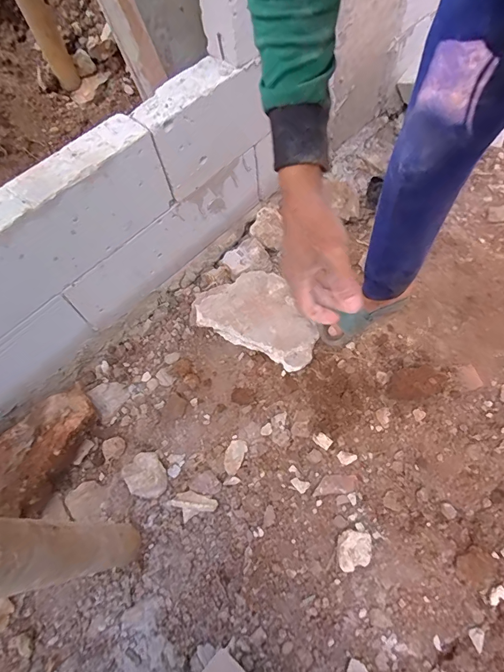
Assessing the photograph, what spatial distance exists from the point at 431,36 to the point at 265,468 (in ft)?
2.61

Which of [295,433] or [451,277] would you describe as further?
[451,277]

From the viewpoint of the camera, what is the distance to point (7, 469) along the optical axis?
0.82 metres

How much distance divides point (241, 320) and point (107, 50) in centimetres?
100.3

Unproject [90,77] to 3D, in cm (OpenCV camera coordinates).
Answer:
(-51.7, -82.9, 123.8)

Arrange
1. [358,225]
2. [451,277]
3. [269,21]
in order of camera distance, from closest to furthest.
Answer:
1. [269,21]
2. [451,277]
3. [358,225]

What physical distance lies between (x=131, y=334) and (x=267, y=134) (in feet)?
2.11

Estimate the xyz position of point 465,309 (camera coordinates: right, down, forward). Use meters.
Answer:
(0.552, -0.070, 1.003)

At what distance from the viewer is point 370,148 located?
1366 millimetres

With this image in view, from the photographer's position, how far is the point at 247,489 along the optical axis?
840 mm

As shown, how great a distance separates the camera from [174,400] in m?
0.98

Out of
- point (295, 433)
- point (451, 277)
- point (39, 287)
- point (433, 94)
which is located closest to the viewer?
point (433, 94)

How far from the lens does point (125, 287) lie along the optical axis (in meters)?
0.98

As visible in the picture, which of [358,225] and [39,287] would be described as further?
[358,225]

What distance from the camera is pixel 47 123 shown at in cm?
114.4

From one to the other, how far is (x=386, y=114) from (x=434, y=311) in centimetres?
86.2

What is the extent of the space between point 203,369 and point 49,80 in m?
1.00

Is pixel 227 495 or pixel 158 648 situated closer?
pixel 158 648

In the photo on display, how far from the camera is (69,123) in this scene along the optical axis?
1175mm

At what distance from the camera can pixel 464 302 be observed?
40.01 inches

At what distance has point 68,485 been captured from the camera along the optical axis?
0.90 metres

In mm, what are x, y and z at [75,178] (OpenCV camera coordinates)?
(-321, -288, 709)

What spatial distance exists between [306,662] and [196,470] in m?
0.39
